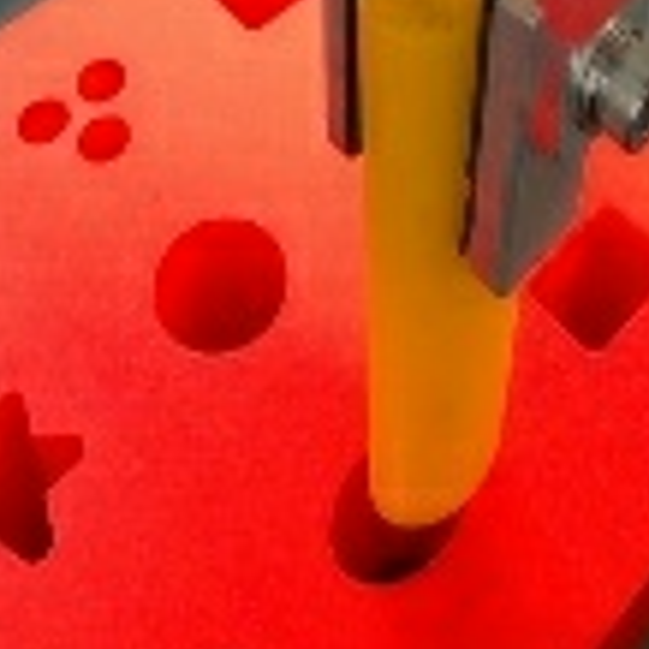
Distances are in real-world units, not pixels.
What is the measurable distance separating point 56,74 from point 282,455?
0.127 metres

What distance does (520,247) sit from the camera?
129 millimetres

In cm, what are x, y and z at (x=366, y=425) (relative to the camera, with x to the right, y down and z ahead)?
(1.0, 1.8, 22.5)

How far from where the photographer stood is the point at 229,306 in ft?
0.903

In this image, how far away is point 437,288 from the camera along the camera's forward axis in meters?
0.146

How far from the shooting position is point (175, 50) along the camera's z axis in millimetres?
293

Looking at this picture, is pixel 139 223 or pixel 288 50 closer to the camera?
pixel 139 223

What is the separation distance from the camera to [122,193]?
0.871 feet

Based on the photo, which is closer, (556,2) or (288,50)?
(556,2)

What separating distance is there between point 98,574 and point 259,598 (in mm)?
36

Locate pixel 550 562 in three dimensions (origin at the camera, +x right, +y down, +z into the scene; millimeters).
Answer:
(51, 40, 206)

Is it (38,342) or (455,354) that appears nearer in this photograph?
(455,354)

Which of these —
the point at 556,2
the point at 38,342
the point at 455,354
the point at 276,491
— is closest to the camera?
the point at 556,2

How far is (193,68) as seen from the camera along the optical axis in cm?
28.9

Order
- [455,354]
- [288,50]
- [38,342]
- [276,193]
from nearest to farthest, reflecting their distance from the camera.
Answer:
[455,354] → [38,342] → [276,193] → [288,50]

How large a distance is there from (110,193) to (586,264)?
0.135m

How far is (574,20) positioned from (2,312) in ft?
0.594

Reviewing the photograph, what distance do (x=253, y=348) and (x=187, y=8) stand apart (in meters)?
0.106

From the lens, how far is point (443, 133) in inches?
5.05

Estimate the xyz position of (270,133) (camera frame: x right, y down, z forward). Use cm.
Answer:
(-1.5, -4.1, 27.4)

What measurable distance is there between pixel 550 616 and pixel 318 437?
0.205 ft

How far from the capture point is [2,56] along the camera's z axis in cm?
29.5

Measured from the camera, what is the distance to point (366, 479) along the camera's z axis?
225mm
